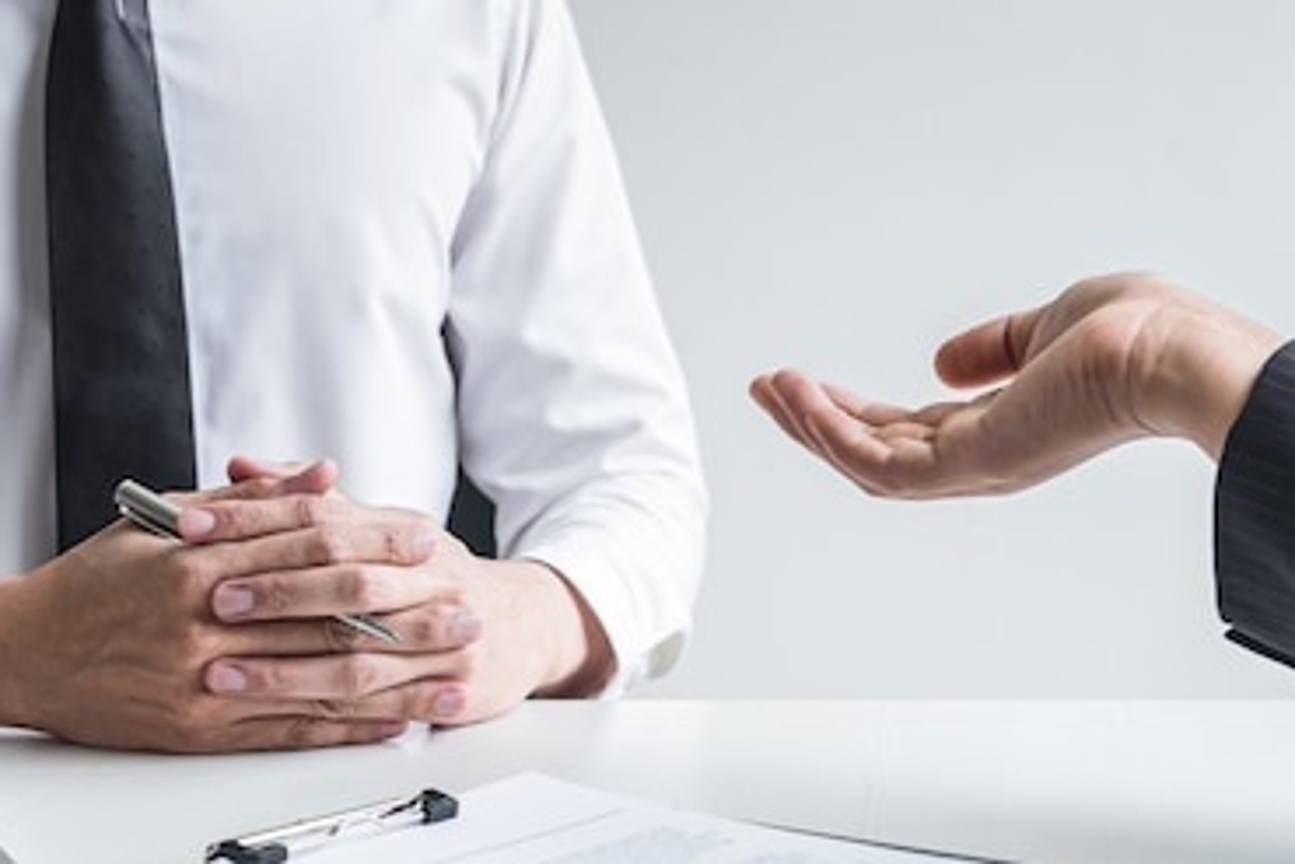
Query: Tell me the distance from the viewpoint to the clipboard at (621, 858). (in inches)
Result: 46.7 inches
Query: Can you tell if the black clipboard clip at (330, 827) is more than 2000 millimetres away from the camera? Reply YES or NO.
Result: NO
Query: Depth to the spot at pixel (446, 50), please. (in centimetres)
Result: 169.8 centimetres
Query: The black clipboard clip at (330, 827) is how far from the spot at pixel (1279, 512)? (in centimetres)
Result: 31.2 centimetres
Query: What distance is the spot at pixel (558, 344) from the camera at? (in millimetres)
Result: 1707 millimetres
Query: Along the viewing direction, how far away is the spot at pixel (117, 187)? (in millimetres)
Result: 1592 millimetres
